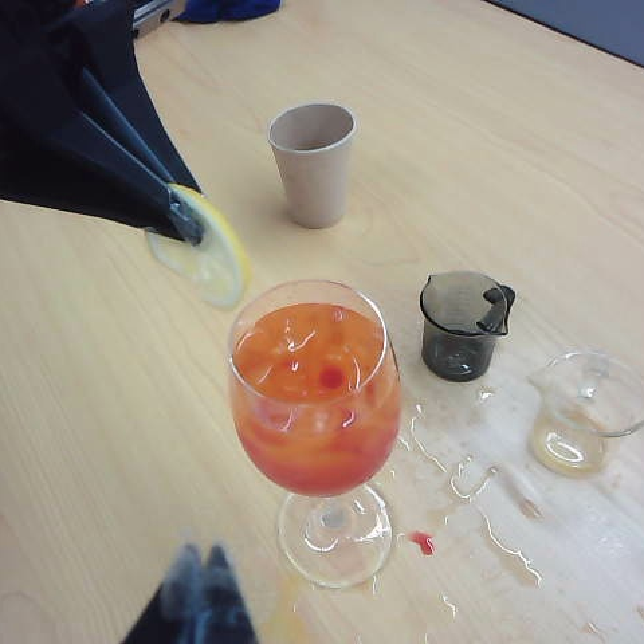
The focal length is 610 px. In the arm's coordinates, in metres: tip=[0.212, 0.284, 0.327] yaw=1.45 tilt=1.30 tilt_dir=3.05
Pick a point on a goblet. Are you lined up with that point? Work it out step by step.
Goblet: pixel (315, 389)
Going straight down, the gripper lands: below the image
Error right in the image ≈ 0.017 m
Error up in the image ≈ 0.112 m
Image right, in the arm's axes = (cos(yaw), sin(yaw)) = (cos(1.45), sin(1.45)) = (0.121, 0.993)
Image up, in the arm's axes = (-sin(yaw), cos(yaw)) = (-0.993, 0.121)
Move = error right × image right + error up × image up = 0.017 × (0.121, 0.993) + 0.112 × (-0.993, 0.121) = (-0.109, 0.030) m
Target = tip + move = (0.212, 0.284) + (-0.109, 0.030) = (0.103, 0.314) m
Distance to move = √((-0.109)² + 0.030²) = 0.113 m
Lined up (within 0.02 m)? 0.113 ≥ 0.02, so no
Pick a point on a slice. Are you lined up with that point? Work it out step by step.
Slice: pixel (211, 259)
Going straight down, the gripper lands: below the image
Error right in the image ≈ -0.018 m
Error up in the image ≈ 0.128 m
Image right, in the arm's axes = (cos(yaw), sin(yaw)) = (cos(1.45), sin(1.45)) = (0.121, 0.993)
Image up, in the arm's axes = (-sin(yaw), cos(yaw)) = (-0.993, 0.121)
Move = error right × image right + error up × image up = -0.018 × (0.121, 0.993) + 0.128 × (-0.993, 0.121) = (-0.129, -0.002) m
Target = tip + move = (0.212, 0.284) + (-0.129, -0.002) = (0.083, 0.282) m
Distance to move = √((-0.129)² + (-0.002)²) = 0.129 m
Lined up (within 0.02 m)? 0.129 ≥ 0.02, so no
